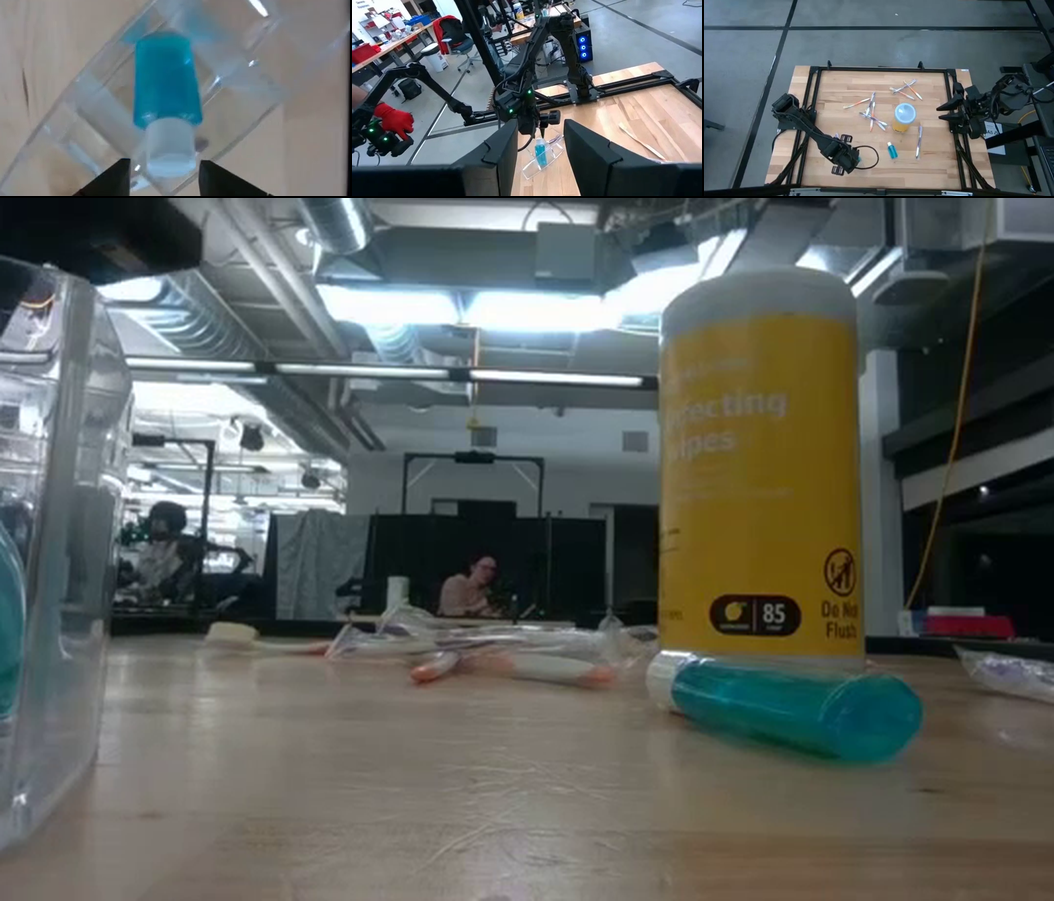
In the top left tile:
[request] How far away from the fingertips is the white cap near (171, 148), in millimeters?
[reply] ~12 millimeters
